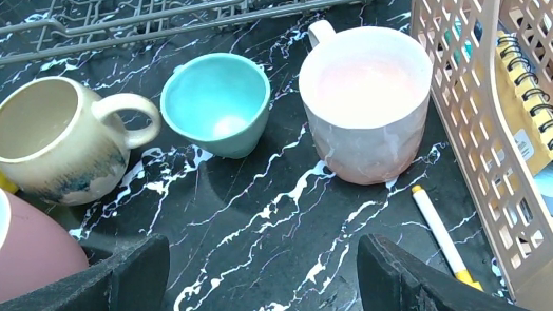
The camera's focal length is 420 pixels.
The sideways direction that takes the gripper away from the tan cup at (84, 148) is right.
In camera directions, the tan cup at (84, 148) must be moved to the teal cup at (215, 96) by 93 mm to the right, 53 mm up and 55 mm forward.
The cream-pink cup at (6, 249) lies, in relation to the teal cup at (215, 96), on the left side of it in the image.
